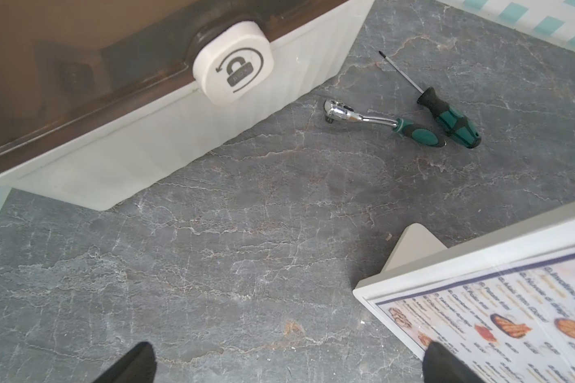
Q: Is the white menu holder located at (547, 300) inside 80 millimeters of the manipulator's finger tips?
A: No.
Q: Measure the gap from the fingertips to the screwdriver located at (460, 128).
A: 336 millimeters.
